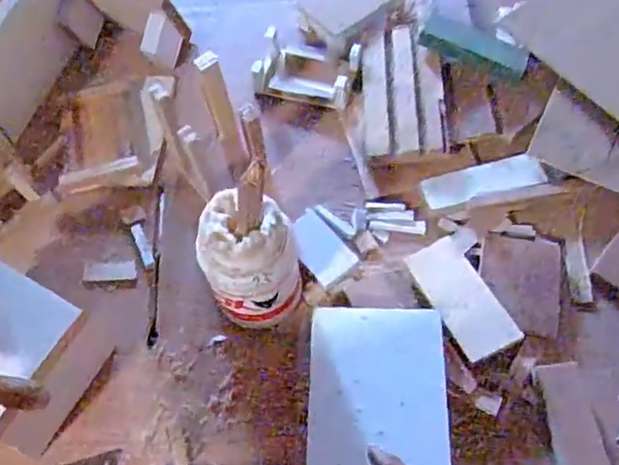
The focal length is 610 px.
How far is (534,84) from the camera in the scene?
648mm

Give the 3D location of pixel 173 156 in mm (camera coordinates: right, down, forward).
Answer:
(-143, -80, 641)

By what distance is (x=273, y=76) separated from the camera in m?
0.693

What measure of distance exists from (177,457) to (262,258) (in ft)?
0.614

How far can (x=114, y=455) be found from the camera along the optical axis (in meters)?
0.509

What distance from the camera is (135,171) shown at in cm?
63.7

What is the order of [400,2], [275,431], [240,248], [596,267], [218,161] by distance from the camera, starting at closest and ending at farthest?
[240,248] < [275,431] < [596,267] < [218,161] < [400,2]

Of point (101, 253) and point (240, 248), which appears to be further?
point (101, 253)

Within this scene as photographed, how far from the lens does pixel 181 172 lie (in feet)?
2.078

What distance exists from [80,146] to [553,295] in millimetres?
504

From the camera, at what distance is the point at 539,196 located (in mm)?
604

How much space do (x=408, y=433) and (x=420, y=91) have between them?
13.90 inches

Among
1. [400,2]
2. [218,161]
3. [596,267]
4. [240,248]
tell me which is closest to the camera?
[240,248]

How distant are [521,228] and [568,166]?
81mm

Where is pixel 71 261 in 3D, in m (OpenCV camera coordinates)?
(-0.231, 0.028, 0.593)

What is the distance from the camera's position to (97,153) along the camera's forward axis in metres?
0.654

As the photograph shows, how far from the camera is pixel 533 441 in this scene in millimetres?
503

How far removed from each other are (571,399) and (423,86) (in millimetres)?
339

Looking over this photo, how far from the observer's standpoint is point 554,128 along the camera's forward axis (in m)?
0.628

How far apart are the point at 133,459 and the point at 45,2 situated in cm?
48.9

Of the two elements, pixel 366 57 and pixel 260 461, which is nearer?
pixel 260 461

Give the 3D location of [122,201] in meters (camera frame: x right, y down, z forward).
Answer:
(-0.191, -0.032, 0.624)

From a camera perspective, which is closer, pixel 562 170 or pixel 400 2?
pixel 562 170
